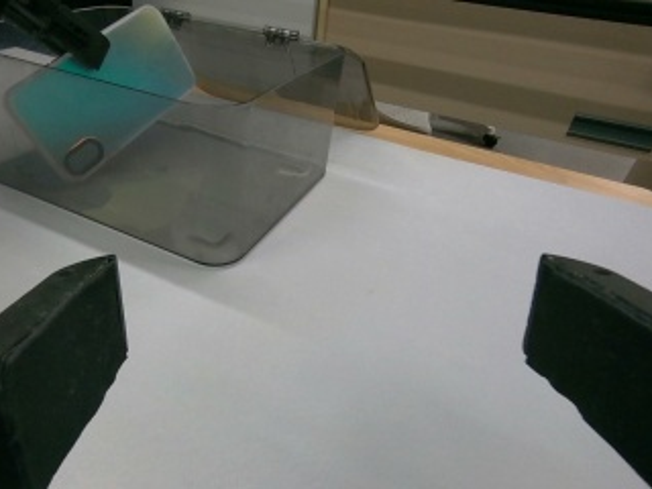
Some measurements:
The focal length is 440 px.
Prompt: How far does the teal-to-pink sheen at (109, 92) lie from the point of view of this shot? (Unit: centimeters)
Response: Measured from the camera, the teal-to-pink sheen at (109, 92) is 22 cm away.

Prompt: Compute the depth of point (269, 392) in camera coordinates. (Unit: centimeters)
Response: Point (269, 392) appears at a camera distance of 19 cm.

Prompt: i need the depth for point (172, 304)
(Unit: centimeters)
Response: Measured from the camera, point (172, 304) is 23 cm away.

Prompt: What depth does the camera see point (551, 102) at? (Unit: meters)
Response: Seen from the camera, point (551, 102) lies at a depth of 1.28 m.

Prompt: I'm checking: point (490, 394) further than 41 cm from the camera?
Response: Nope

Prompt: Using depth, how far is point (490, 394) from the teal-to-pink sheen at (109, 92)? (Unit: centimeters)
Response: distance from point (490, 394) to the teal-to-pink sheen at (109, 92) is roughly 24 cm

